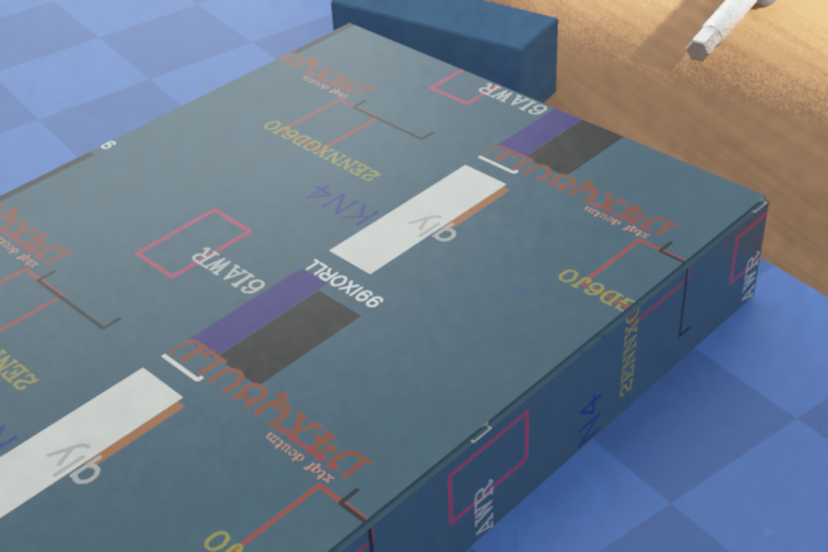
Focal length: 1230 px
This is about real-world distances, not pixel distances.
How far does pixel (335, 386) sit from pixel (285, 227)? 5.2 centimetres.
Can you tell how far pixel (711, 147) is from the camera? 33.6 centimetres.
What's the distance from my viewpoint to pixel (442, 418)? 21.6 centimetres.
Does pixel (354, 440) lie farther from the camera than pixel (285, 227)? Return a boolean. False
